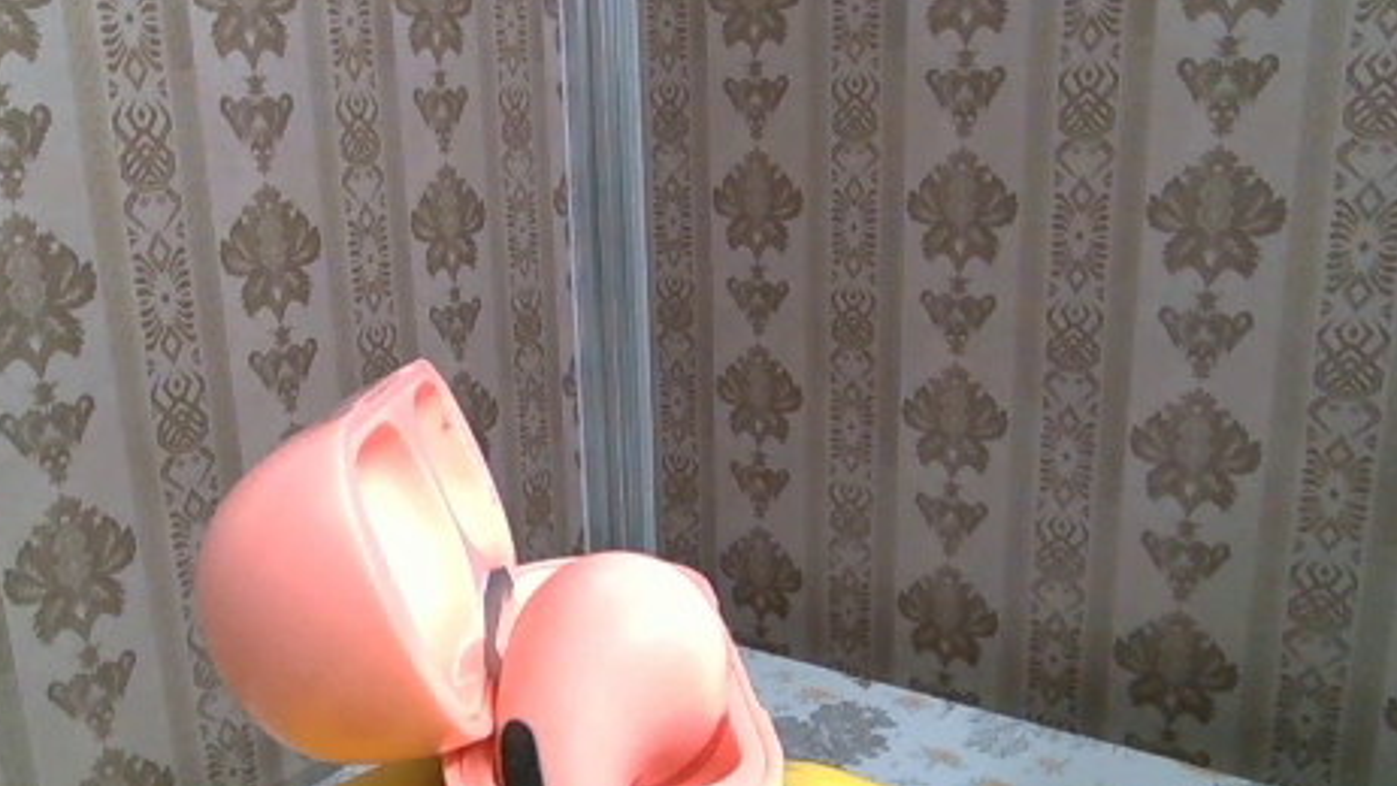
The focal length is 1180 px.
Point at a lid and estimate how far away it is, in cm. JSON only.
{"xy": [355, 548], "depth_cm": 6.4}
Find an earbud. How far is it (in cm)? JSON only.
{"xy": [612, 696], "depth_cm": 7.2}
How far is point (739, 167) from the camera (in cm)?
80.1
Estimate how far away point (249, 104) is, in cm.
62.1
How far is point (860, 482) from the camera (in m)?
0.80
